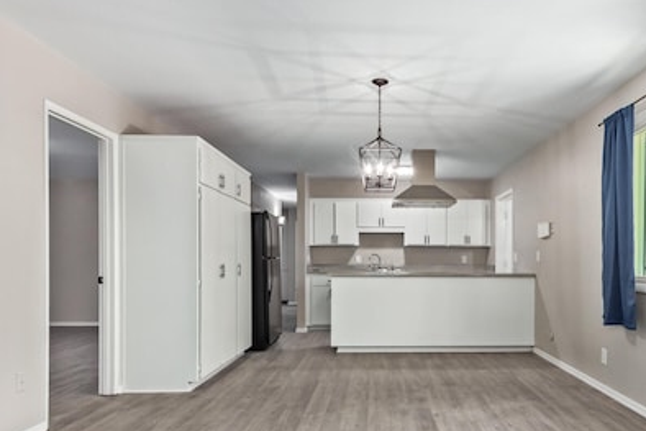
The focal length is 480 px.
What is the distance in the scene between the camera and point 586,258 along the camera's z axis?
13.3 feet

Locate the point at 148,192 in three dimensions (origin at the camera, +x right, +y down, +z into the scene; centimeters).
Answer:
(-138, -16, 420)

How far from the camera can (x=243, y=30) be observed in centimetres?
311

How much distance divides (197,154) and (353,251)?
4402 mm

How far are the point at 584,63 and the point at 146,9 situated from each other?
2782 millimetres

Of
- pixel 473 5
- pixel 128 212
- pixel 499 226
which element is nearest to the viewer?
pixel 473 5

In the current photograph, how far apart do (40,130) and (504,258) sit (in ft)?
20.1

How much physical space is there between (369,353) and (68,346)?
3.92m

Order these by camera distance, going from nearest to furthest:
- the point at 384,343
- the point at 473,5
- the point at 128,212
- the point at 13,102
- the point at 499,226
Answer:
the point at 473,5 < the point at 13,102 < the point at 128,212 < the point at 384,343 < the point at 499,226

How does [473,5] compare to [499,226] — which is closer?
[473,5]

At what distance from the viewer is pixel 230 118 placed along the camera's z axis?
4.99 metres

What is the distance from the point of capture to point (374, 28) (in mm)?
3002

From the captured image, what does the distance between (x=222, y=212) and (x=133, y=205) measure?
32.7 inches

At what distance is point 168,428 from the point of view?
3151mm

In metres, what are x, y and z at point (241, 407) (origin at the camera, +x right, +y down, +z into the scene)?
(-0.58, 1.42, 3.57)

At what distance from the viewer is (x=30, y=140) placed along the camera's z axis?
328 centimetres

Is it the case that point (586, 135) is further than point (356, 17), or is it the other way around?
point (586, 135)

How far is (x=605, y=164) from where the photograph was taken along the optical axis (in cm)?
359

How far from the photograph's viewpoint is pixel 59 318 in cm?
872

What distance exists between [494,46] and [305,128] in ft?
8.15

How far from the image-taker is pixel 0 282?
9.72 feet

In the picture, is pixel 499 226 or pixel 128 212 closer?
pixel 128 212

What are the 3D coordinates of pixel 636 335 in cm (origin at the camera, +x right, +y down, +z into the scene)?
(225, 85, 314)
